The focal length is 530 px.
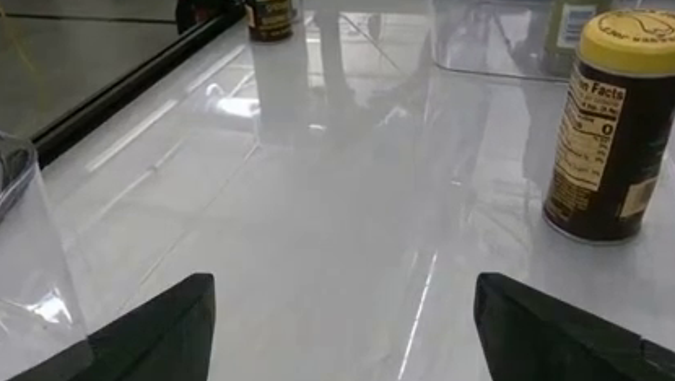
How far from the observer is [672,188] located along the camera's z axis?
0.33 meters

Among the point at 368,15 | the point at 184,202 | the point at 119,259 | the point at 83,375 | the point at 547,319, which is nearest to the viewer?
the point at 83,375

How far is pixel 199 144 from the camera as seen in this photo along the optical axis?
40.3 cm

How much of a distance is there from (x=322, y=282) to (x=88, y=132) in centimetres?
27.1

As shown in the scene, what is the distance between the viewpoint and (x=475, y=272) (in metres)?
0.28

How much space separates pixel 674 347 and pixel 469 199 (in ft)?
0.42

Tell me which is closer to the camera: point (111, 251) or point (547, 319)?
point (547, 319)

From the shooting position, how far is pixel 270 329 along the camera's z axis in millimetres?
252

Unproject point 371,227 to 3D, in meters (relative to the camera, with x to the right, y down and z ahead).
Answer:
(0.019, 0.022, 0.311)

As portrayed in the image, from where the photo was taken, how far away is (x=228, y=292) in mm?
273

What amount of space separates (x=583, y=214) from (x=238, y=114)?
27.4cm

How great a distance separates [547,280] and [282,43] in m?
0.40

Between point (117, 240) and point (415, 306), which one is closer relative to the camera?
point (415, 306)

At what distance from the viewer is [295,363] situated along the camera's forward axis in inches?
9.29

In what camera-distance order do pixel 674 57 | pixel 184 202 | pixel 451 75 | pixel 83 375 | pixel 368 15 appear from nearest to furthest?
pixel 83 375 < pixel 674 57 < pixel 184 202 < pixel 451 75 < pixel 368 15

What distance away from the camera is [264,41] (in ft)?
1.88

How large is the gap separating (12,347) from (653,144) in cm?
32.2

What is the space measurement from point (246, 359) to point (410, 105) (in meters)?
0.26

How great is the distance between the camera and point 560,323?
8.2cm

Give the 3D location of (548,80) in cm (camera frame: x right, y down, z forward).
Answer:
(17.5, -9.1, 45.2)

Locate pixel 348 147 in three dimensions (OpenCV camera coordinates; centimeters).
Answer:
(0.7, -3.1, 38.5)

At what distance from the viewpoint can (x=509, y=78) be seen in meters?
0.46

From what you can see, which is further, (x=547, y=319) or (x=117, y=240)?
(x=117, y=240)
